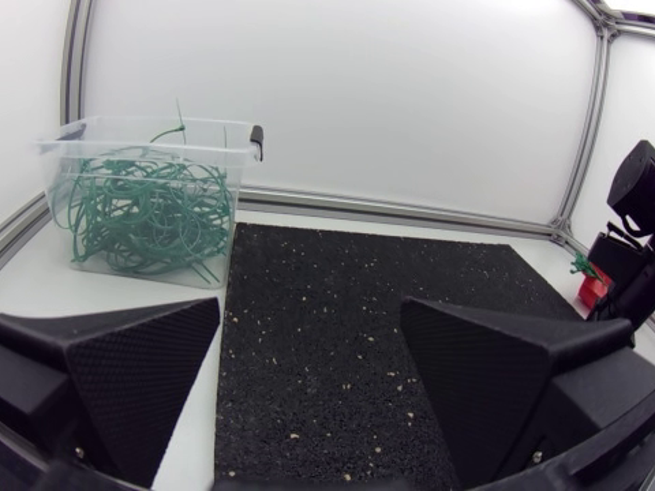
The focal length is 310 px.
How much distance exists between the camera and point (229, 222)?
31.0 cm

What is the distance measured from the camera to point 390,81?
21.34 inches

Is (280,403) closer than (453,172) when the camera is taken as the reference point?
Yes

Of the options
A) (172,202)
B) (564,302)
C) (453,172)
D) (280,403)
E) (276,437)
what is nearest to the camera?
(276,437)

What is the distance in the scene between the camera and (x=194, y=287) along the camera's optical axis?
1.155ft

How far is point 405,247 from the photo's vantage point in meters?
0.535

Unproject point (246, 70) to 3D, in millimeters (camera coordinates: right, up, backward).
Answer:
(-145, 317, -483)

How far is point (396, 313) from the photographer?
0.372 metres

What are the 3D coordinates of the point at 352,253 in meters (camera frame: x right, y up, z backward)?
(0.039, -0.012, -0.481)

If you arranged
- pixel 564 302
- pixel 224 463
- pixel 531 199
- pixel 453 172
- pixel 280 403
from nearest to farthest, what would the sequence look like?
1. pixel 224 463
2. pixel 280 403
3. pixel 564 302
4. pixel 453 172
5. pixel 531 199

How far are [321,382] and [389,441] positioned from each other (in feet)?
0.271

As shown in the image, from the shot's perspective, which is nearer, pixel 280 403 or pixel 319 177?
pixel 280 403

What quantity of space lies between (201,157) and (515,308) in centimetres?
48.0

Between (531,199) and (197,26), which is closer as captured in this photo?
(197,26)

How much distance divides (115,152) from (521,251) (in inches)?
32.56

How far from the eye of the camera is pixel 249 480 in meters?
0.166

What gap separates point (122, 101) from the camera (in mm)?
453

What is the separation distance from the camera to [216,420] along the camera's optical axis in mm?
203

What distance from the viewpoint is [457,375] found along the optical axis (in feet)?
0.240

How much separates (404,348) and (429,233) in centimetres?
37.5

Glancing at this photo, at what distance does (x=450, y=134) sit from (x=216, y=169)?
0.550m

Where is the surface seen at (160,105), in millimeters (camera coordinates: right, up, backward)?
(-314, 260, -478)

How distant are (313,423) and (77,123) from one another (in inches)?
19.04
